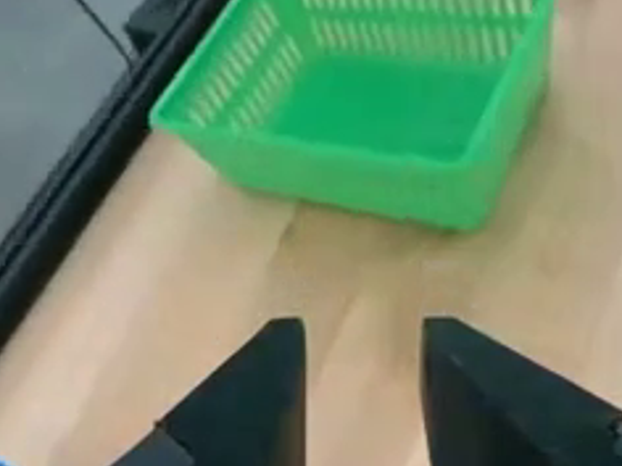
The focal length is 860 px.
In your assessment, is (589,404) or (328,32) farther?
(328,32)

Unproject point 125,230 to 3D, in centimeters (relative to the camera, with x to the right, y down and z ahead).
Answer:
(-9.2, -0.1, 41.9)

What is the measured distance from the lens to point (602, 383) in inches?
11.31

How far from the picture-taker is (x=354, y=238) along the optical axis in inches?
14.27

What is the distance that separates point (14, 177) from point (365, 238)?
1.736m

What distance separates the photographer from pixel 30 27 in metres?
2.351

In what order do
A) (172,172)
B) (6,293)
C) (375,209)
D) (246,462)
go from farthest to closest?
(172,172), (6,293), (375,209), (246,462)

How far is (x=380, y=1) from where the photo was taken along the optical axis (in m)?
0.392

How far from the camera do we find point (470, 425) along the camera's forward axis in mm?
88

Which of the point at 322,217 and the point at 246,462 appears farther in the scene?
the point at 322,217

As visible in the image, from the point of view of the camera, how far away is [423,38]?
39.3 centimetres

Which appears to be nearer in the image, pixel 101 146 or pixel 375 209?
pixel 375 209

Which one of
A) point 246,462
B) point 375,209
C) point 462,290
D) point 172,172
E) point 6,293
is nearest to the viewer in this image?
point 246,462

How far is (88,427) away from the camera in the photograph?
0.354 m

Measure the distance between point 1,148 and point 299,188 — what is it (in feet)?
6.002

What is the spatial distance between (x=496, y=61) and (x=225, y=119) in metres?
0.125

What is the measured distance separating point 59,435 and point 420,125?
207 mm

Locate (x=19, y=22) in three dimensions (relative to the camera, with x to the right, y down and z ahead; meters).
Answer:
(-0.831, -0.601, 2.400)

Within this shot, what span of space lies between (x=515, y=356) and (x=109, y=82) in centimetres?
204.3

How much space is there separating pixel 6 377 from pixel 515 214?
0.237 meters

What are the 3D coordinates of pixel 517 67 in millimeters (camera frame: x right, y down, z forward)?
(76, -61, 315)

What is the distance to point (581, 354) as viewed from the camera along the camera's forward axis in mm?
296

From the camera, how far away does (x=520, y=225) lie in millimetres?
336
